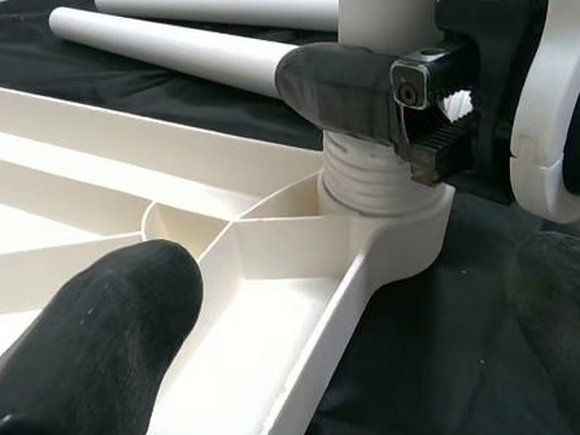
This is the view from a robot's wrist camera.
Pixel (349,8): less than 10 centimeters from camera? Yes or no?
No.
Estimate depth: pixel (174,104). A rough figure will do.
34 centimeters.
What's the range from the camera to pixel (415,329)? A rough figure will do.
19 centimeters.
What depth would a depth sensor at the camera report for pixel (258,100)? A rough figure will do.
33 centimeters.
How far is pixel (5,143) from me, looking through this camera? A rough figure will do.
31 centimeters.
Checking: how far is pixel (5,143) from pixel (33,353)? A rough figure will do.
29 centimeters.
